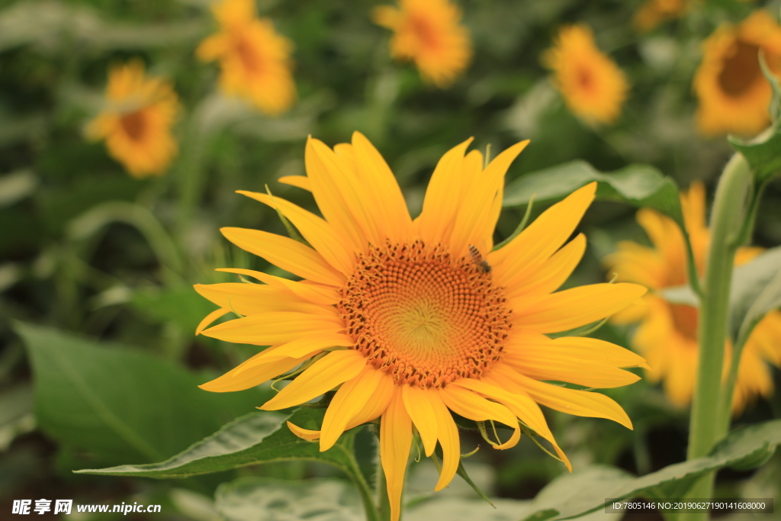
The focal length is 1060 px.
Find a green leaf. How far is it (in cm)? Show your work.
Location: (247, 448)
Edges: (80, 472), (355, 429)
Span in pixels = sqrt((355 - 80)**2 + (472 - 429)**2) = 278 px
Actual span ~ 10.8 cm
Depth = focal length * actual span / span in pixels = 1060 * 10.8 / 278 = 41.2 cm
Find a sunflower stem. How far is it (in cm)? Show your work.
Location: (715, 316)
Edges: (693, 519), (737, 153)
Span in pixels = sqrt((737 - 693)**2 + (519 - 153)**2) = 369 px
Actual span ~ 17.1 cm
Depth = focal length * actual span / span in pixels = 1060 * 17.1 / 369 = 49.1 cm
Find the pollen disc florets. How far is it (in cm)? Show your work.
Location: (424, 314)
Edges: (346, 284), (502, 344)
Span in pixels = sqrt((502 - 346)**2 + (344 - 284)**2) = 167 px
Actual span ~ 6.9 cm
Depth = focal length * actual span / span in pixels = 1060 * 6.9 / 167 = 43.8 cm
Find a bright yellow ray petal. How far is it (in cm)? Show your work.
Location: (273, 328)
Edges: (201, 332), (342, 323)
Span in pixels = sqrt((342 - 201)**2 + (332 - 323)**2) = 141 px
Actual span ~ 5.2 cm
Depth = focal length * actual span / span in pixels = 1060 * 5.2 / 141 = 39.1 cm
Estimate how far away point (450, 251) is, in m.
0.448
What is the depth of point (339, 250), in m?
0.427
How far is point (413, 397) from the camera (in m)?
0.399
